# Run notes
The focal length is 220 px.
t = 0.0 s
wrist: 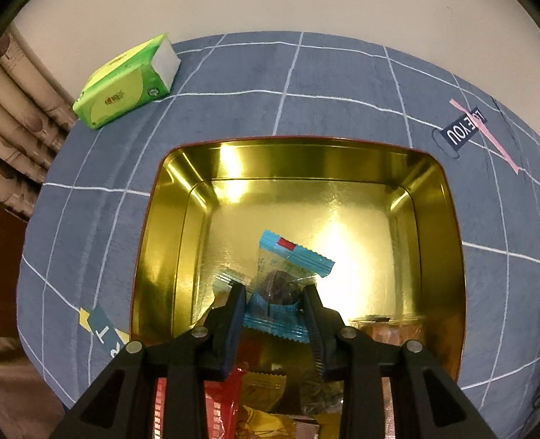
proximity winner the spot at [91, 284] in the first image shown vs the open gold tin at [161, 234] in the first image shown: The open gold tin at [161, 234] in the first image shown
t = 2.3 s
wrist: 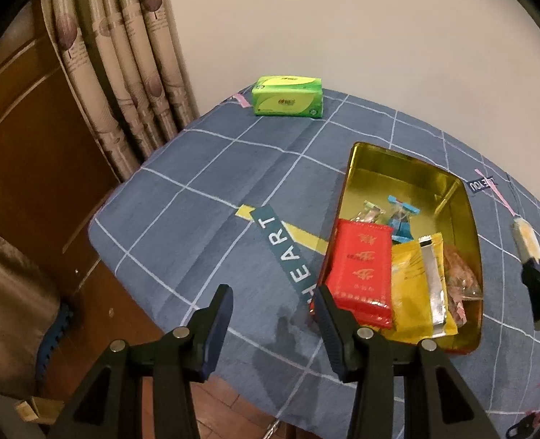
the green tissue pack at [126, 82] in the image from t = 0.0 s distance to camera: 180 mm
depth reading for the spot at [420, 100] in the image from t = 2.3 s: 378 mm
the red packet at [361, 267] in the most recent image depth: 164 mm
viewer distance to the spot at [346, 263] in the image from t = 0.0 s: 138 mm
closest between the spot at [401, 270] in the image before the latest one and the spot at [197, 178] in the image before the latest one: The spot at [401, 270] in the image before the latest one
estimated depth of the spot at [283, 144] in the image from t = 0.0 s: 122 mm
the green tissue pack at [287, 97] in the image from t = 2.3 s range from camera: 369 mm
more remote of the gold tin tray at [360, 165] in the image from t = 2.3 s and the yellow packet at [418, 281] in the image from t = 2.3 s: The gold tin tray
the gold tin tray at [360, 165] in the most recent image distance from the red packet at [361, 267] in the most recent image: 186 mm
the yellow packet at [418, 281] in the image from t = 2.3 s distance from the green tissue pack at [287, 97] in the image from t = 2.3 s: 365 mm
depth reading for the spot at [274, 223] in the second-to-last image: 151 mm
